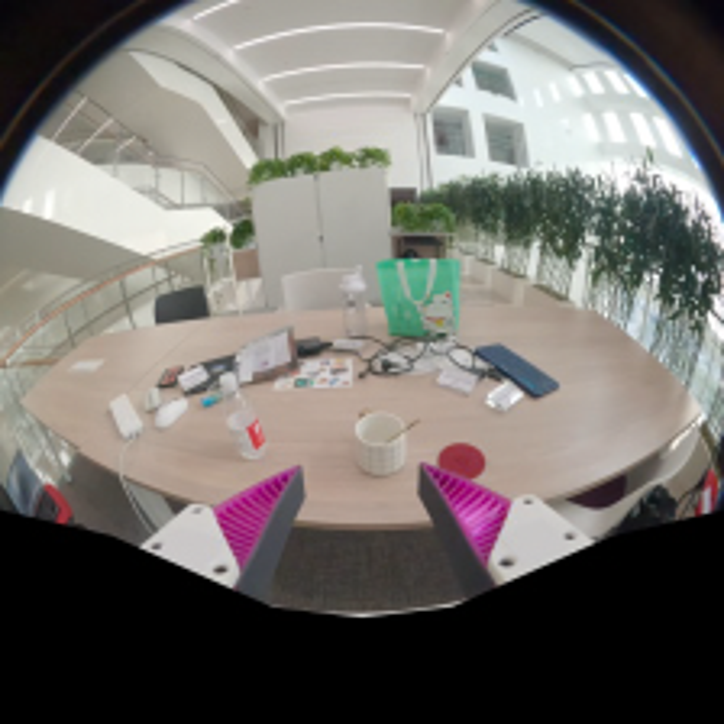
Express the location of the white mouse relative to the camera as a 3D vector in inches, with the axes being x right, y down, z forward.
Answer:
-19.1, 5.2, 23.2
